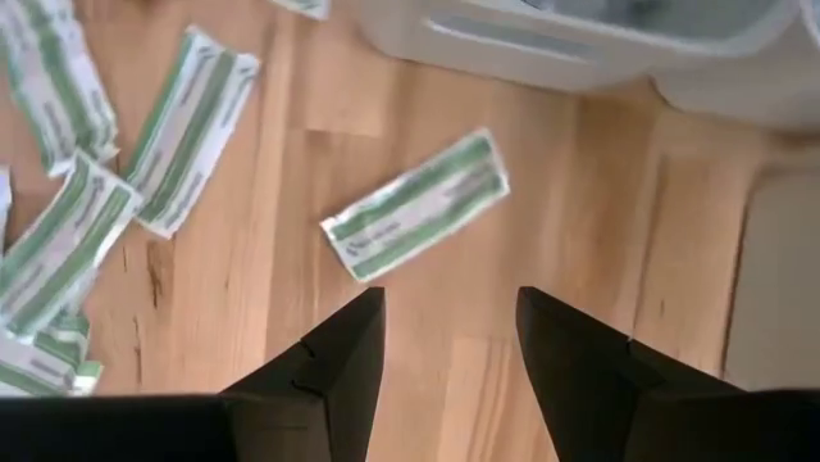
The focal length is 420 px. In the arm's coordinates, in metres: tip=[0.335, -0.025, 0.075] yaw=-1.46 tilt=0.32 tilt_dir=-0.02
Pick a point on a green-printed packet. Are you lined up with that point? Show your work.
Green-printed packet: at (428, 203)
Where the gripper would land: (433, 264)
Offset right in the picture ≈ -0.002 m
Offset up in the picture ≈ 0.028 m
Picture right, in the arm's axes = (cos(yaw), sin(yaw)) = (cos(-1.46), sin(-1.46)) = (0.111, -0.994)
Picture up, in the arm's axes = (-sin(yaw), cos(yaw)) = (0.994, 0.111)
Move = offset right × picture right + offset up × picture up = -0.002 × (0.111, -0.994) + 0.028 × (0.994, 0.111) = (0.028, 0.005) m
Target = tip + move = (0.335, -0.025) + (0.028, 0.005) = (0.363, -0.020) m
Length of the move = √(0.028² + 0.005²) = 0.028 m
Lined up (within 0.02 m)? 0.028 ≥ 0.02, so no
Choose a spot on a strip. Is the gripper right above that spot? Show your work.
Strip: at (58, 252)
Where the gripper would land: (433, 264)
Offset right in the picture ≈ -0.167 m
Offset up in the picture ≈ 0.008 m
Picture right, in the arm's axes = (cos(yaw), sin(yaw)) = (cos(-1.46), sin(-1.46)) = (0.111, -0.994)
Picture up, in the arm's axes = (-sin(yaw), cos(yaw)) = (0.994, 0.111)
Move = offset right × picture right + offset up × picture up = -0.167 × (0.111, -0.994) + 0.008 × (0.994, 0.111) = (-0.011, 0.167) m
Target = tip + move = (0.335, -0.025) + (-0.011, 0.167) = (0.324, 0.142) m
Length of the move = √((-0.011)² + 0.167²) = 0.167 m
Lined up (within 0.02 m)? 0.167 ≥ 0.02, so no
